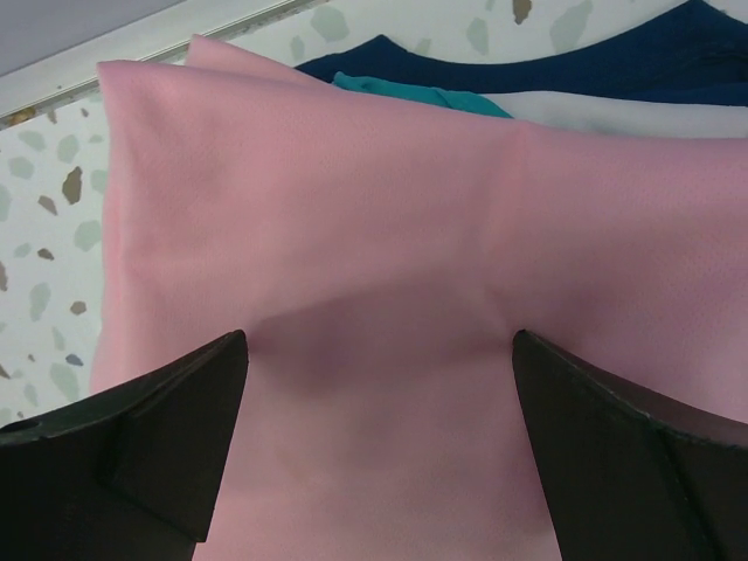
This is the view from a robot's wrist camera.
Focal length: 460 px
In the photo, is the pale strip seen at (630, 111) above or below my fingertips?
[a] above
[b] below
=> [a]
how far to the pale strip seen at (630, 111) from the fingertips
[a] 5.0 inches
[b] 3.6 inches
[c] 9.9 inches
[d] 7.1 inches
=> [a]
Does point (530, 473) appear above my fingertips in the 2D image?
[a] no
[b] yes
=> [a]
